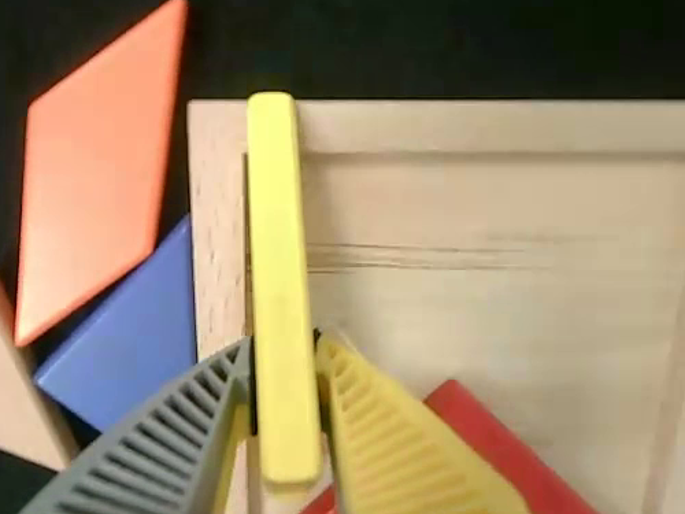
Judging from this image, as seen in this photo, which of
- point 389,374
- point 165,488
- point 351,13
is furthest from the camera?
point 389,374

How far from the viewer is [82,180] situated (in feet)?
0.38

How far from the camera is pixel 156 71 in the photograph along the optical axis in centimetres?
11.3

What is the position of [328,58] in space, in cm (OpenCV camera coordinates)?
(-0.3, -3.8, 11.9)

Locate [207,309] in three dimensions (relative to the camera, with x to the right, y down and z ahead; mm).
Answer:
(-27, 11, 124)

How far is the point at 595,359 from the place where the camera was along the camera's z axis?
14.6cm

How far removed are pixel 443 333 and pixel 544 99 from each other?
53 mm

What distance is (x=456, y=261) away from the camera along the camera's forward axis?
0.14 meters

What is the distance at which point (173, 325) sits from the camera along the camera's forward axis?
12.7cm

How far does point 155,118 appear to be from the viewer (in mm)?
116

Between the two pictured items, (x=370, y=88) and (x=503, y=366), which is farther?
(x=503, y=366)

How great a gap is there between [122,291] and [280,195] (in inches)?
1.59

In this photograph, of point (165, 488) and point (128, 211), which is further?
point (128, 211)

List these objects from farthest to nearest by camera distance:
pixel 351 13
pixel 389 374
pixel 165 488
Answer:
pixel 389 374, pixel 351 13, pixel 165 488

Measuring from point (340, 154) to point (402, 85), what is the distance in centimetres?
1.8

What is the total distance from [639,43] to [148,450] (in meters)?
0.12

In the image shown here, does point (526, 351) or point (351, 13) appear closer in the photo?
point (351, 13)

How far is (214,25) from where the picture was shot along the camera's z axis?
0.12 metres

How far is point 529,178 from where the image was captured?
132mm

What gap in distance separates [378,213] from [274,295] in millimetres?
32

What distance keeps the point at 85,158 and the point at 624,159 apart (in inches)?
4.25

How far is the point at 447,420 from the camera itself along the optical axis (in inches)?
5.55

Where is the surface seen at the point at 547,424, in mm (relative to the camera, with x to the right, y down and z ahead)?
(47, 39, 149)
